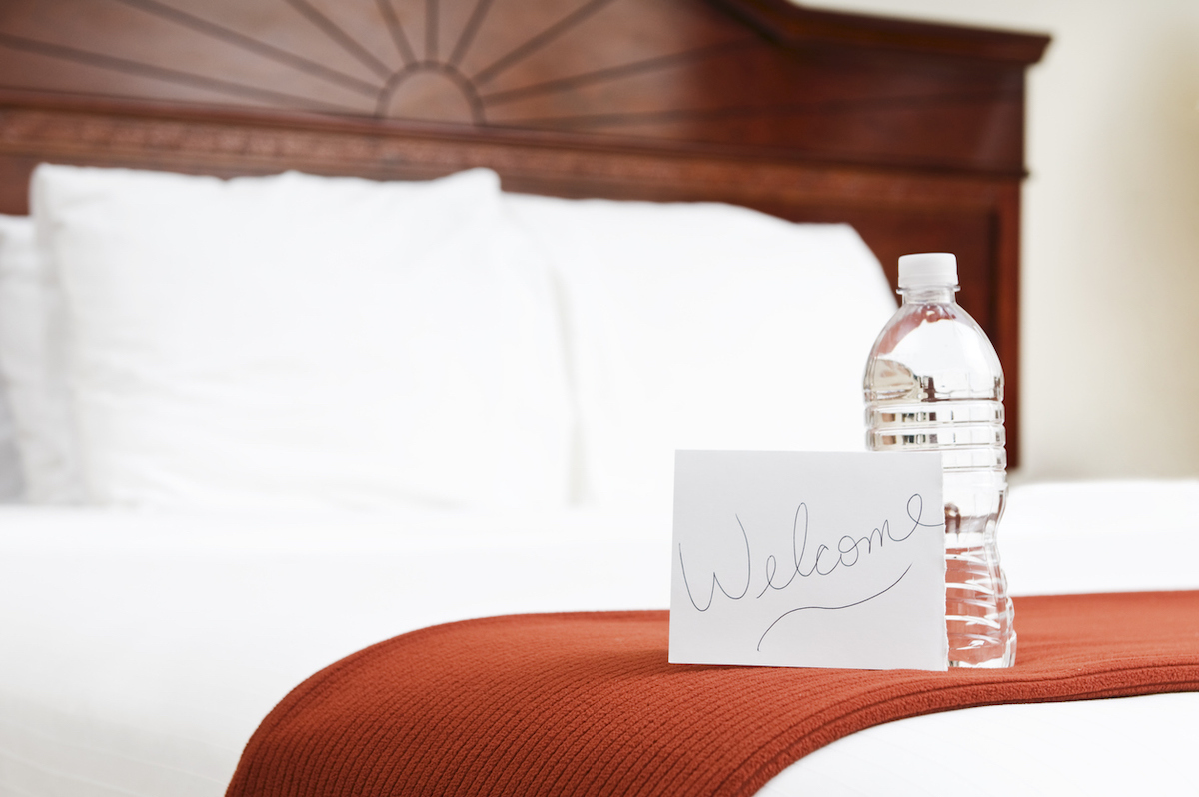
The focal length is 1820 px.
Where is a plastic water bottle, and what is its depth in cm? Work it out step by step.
Pixel: (969, 437)
Edges: (915, 257), (990, 664)
Span in the image = √((990 - 915)² + (664 - 257)²) = 414 px
Real span ≈ 24.3 cm
Depth = focal length · real span / span in the image = 1820 · 24.3 / 414 = 106.8 cm
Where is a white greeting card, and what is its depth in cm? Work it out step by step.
Pixel: (809, 559)
Edges: (672, 552), (943, 567)
Span in the image = √((943 - 672)² + (567 - 552)²) = 271 px
Real span ≈ 14.0 cm
Depth = focal length · real span / span in the image = 1820 · 14.0 / 271 = 94.0 cm
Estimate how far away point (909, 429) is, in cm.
107.8
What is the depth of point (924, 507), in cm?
92.9
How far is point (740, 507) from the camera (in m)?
0.944
